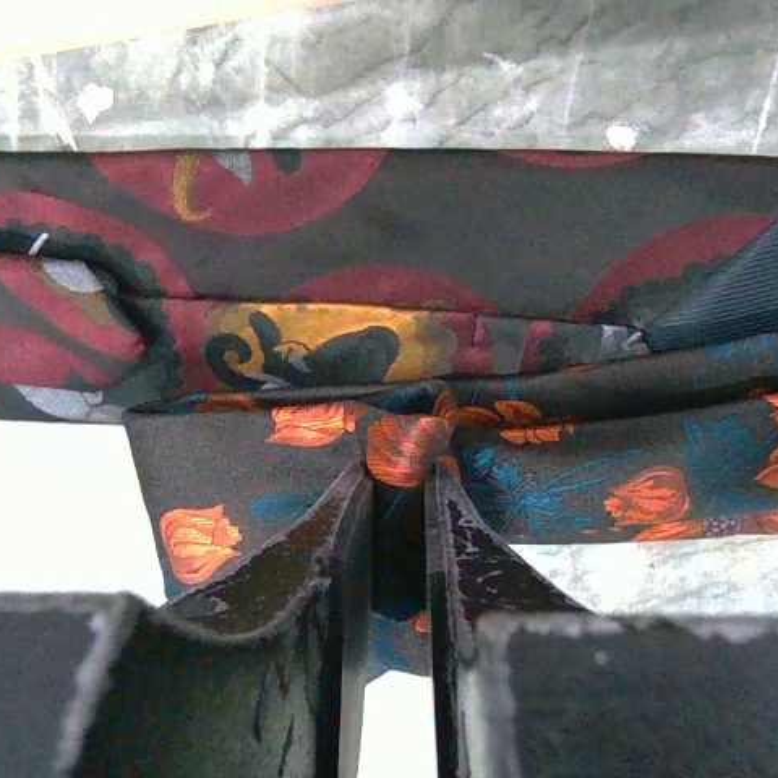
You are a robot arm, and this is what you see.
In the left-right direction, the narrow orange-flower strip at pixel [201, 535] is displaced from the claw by 48 mm left.
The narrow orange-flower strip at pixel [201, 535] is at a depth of 165 mm.
